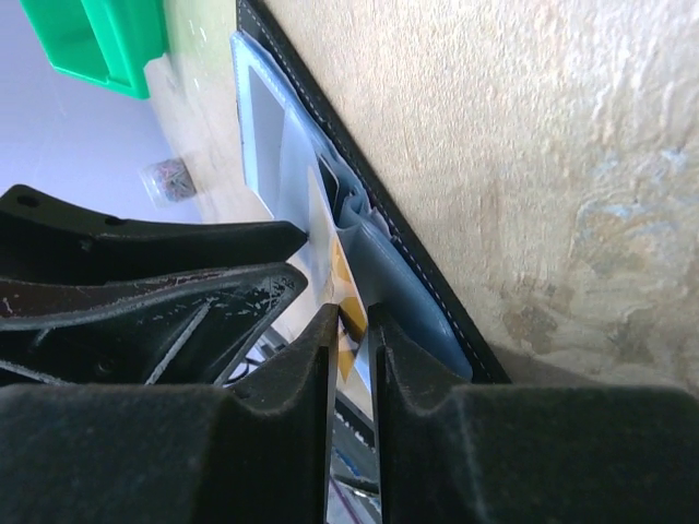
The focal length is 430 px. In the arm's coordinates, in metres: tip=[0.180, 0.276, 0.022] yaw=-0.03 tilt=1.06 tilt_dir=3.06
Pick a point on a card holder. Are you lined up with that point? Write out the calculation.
Card holder: pixel (394, 272)
Spot straight below the gripper: (385, 298)
Error right in the image: about 0.013 m
Error up in the image: about 0.030 m
Image right, in the arm's axes = (cos(yaw), sin(yaw)) = (cos(-0.03), sin(-0.03)) = (1.000, -0.030)
Image up, in the arm's axes = (-sin(yaw), cos(yaw)) = (0.030, 1.000)
Move = error right * image right + error up * image up = 0.013 * (1.000, -0.030) + 0.030 * (0.030, 1.000) = (0.014, 0.030) m
Target = tip + move = (0.180, 0.276) + (0.014, 0.030) = (0.194, 0.306) m
Distance to move = sqrt(0.014^2 + 0.030^2) = 0.033 m
Lined up (within 0.02 m)? 0.033 >= 0.02, so no
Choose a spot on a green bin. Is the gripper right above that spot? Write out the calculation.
Green bin: pixel (101, 43)
Spot straight below the gripper: (385, 298)
Error right in the image: about -0.262 m
Error up in the image: about 0.014 m
Image right, in the arm's axes = (cos(yaw), sin(yaw)) = (cos(-0.03), sin(-0.03)) = (1.000, -0.030)
Image up, in the arm's axes = (-sin(yaw), cos(yaw)) = (0.030, 1.000)
Move = error right * image right + error up * image up = -0.262 * (1.000, -0.030) + 0.014 * (0.030, 1.000) = (-0.262, 0.022) m
Target = tip + move = (0.180, 0.276) + (-0.262, 0.022) = (-0.082, 0.298) m
Distance to move = sqrt((-0.262)^2 + 0.022^2) = 0.263 m
Lined up (within 0.02 m)? 0.263 >= 0.02, so no
